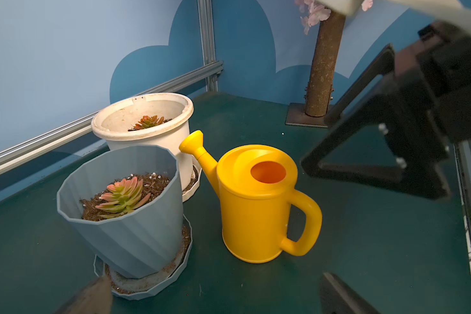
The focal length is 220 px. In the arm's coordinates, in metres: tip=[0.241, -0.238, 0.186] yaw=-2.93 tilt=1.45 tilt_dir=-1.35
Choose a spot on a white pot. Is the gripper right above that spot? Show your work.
White pot: at (117, 117)
Going straight down, the gripper lands: below the image
Offset right in the image ≈ -0.183 m
Offset up in the image ≈ 0.312 m
Image right, in the arm's axes = (cos(yaw), sin(yaw)) = (cos(-2.93), sin(-2.93)) = (-0.978, -0.210)
Image up, in the arm's axes = (-sin(yaw), cos(yaw)) = (0.210, -0.978)
Move = offset right × image right + offset up × image up = -0.183 × (-0.978, -0.210) + 0.312 × (0.210, -0.978) = (0.244, -0.267) m
Target = tip + move = (0.241, -0.238) + (0.244, -0.267) = (0.485, -0.505) m
Distance to move = √(0.244² + (-0.267)²) = 0.362 m
Lined up (within 0.02 m)? 0.362 ≥ 0.02, so no
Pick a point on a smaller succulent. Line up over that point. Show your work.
Smaller succulent: at (124, 194)
Going straight down, the gripper lands: below the image
Offset right in the image ≈ -0.115 m
Offset up in the image ≈ 0.137 m
Image right, in the arm's axes = (cos(yaw), sin(yaw)) = (cos(-2.93), sin(-2.93)) = (-0.978, -0.210)
Image up, in the arm's axes = (-sin(yaw), cos(yaw)) = (0.210, -0.978)
Move = offset right × image right + offset up × image up = -0.115 × (-0.978, -0.210) + 0.137 × (0.210, -0.978) = (0.141, -0.110) m
Target = tip + move = (0.241, -0.238) + (0.141, -0.110) = (0.382, -0.348) m
Distance to move = √(0.141² + (-0.110)²) = 0.179 m
Lined up to begin with (within 0.02 m)? 0.179 ≥ 0.02, so no
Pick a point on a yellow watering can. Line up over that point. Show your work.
Yellow watering can: at (252, 177)
Going straight down, the gripper lands: below the image
Offset right in the image ≈ 0.036 m
Offset up in the image ≈ 0.136 m
Image right, in the arm's axes = (cos(yaw), sin(yaw)) = (cos(-2.93), sin(-2.93)) = (-0.978, -0.210)
Image up, in the arm's axes = (-sin(yaw), cos(yaw)) = (0.210, -0.978)
Move = offset right × image right + offset up × image up = 0.036 × (-0.978, -0.210) + 0.136 × (0.210, -0.978) = (-0.007, -0.141) m
Target = tip + move = (0.241, -0.238) + (-0.007, -0.141) = (0.234, -0.379) m
Distance to move = √((-0.007)² + (-0.141)²) = 0.141 m
Lined up to begin with (within 0.02 m)? 0.141 ≥ 0.02, so no
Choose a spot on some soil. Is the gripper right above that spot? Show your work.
Soil: at (154, 181)
Going straight down, the gripper lands: below the image
Offset right in the image ≈ -0.092 m
Offset up in the image ≈ 0.176 m
Image right, in the arm's axes = (cos(yaw), sin(yaw)) = (cos(-2.93), sin(-2.93)) = (-0.978, -0.210)
Image up, in the arm's axes = (-sin(yaw), cos(yaw)) = (0.210, -0.978)
Move = offset right × image right + offset up × image up = -0.092 × (-0.978, -0.210) + 0.176 × (0.210, -0.978) = (0.127, -0.153) m
Target = tip + move = (0.241, -0.238) + (0.127, -0.153) = (0.368, -0.391) m
Distance to move = √(0.127² + (-0.153)²) = 0.199 m
Lined up (within 0.02 m)? 0.199 ≥ 0.02, so no
